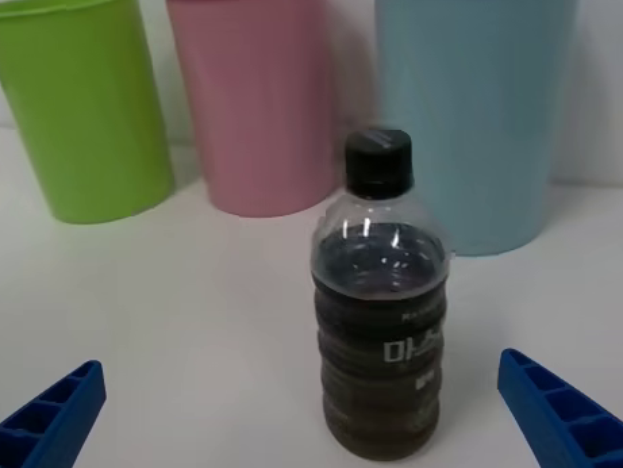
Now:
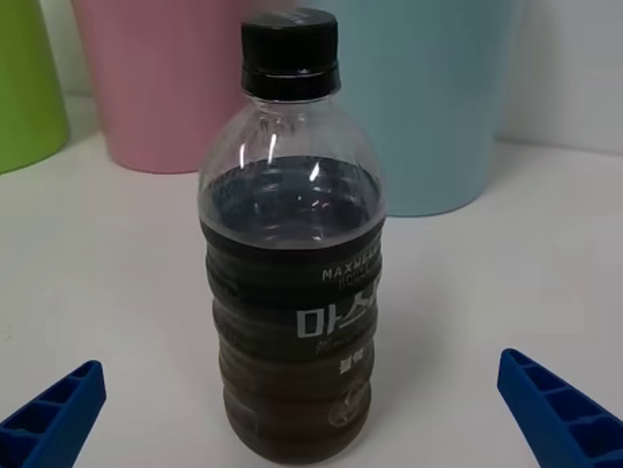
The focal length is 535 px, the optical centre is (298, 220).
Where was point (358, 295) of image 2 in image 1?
[429, 331]
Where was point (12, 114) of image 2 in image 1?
[133, 169]
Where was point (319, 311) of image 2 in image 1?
[400, 343]
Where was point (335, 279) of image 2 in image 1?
[412, 320]
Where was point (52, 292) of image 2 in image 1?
[178, 320]
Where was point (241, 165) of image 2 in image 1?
[344, 237]
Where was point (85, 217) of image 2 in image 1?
[196, 256]
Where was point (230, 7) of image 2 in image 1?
[314, 77]
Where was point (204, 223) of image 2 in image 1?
[317, 278]
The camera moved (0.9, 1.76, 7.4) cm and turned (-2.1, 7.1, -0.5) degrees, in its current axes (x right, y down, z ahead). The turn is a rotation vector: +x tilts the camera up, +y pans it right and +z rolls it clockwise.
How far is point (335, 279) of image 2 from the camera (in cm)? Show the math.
Same point in image 1: (412, 320)
Lens distortion: small
With the camera's turn undone = (412, 320) rotated by (2.1, -7.1, 0.5) degrees = (343, 299)
Parallax in y = 299 - 279 = 20 px
Pixels from centre = 299 - 220 = 79 px
Depth = (focal length * move down - pixels from centre * move ahead) / parallax = (535 * 1.76 - 79 * 7.4) / 20 = (941.6 - 584.6) / 20 = 357 / 20 = 17.9 cm
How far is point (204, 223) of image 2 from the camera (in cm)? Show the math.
Same point in image 1: (317, 278)
Lens distortion: small
With the camera's turn undone = (317, 278) rotated by (2.1, -7.1, 0.5) degrees = (250, 258)
Parallax in x = 250 - 204 = 46 px
Pixels from centre = 250 - 298 = -48 px
Depth = (focal length * move right - pixels from centre * move ahead) / parallax = (535 * 0.9 - (-48) * 7.4) / 46 = (481.5 - (-355.2)) / 46 = 836.7 / 46 = 18.2 cm
